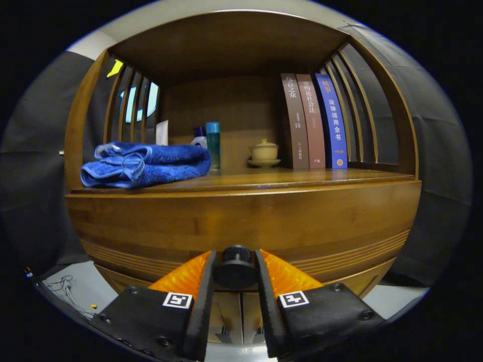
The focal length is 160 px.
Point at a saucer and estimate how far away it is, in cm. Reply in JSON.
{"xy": [263, 164], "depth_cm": 39.7}
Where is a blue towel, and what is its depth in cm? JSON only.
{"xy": [155, 170], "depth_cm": 16.9}
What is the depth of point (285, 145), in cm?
39.9
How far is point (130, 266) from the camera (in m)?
0.157
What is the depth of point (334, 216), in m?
0.142
